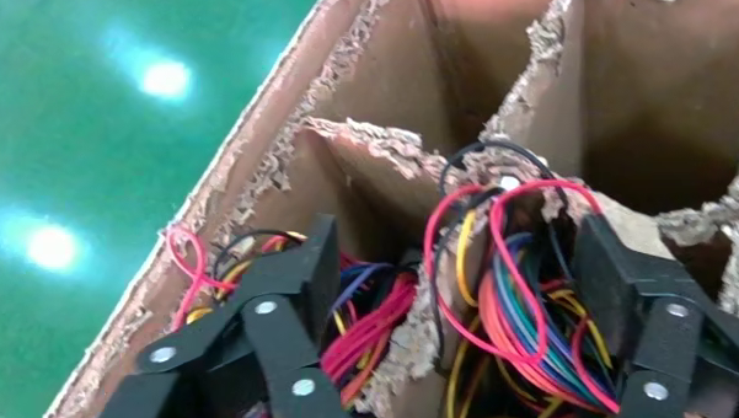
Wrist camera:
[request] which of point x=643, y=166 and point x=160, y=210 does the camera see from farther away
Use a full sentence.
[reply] For point x=643, y=166 versus point x=160, y=210, the deeper object is point x=160, y=210.
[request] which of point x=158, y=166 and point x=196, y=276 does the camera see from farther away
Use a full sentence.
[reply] For point x=158, y=166 versus point x=196, y=276, the deeper object is point x=158, y=166.
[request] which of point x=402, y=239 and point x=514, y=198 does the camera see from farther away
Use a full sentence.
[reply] For point x=402, y=239 versus point x=514, y=198, the deeper object is point x=402, y=239.
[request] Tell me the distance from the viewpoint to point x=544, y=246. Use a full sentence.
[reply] Point x=544, y=246 lies at roughly 16.9 centimeters from the camera.
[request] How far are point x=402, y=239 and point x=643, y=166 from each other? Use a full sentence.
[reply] Point x=643, y=166 lies at a distance from point x=402, y=239 of about 13.4 centimeters.
